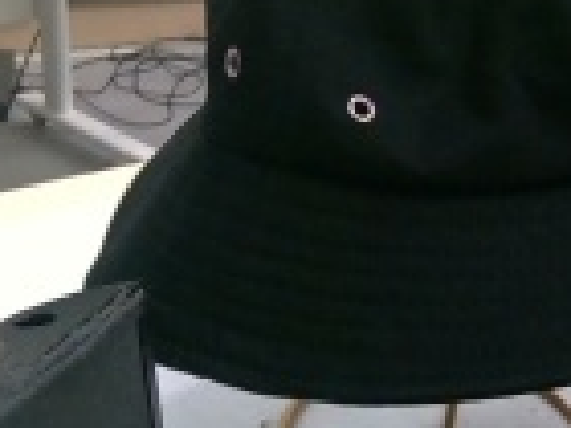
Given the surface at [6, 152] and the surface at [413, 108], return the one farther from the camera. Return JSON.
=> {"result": "surface at [6, 152]"}
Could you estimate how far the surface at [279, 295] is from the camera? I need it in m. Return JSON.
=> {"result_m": 0.249}
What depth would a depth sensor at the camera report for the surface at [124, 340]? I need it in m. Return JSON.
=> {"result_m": 0.087}
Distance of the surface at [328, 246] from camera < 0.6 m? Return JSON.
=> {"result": true}
